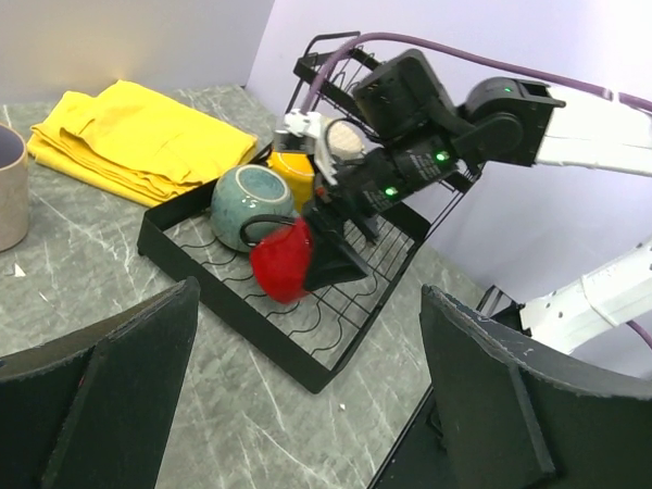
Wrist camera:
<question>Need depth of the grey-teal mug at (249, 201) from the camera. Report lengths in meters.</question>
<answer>0.522 m</answer>
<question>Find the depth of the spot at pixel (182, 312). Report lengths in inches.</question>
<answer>5.2 in</answer>
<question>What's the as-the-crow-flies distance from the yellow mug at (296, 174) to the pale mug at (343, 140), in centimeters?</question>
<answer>12.6 cm</answer>
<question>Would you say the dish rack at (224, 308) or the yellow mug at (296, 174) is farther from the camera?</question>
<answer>the yellow mug</answer>
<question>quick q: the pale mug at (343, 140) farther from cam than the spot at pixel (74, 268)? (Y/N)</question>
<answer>Y</answer>
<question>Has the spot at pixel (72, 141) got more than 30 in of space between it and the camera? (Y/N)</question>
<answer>N</answer>
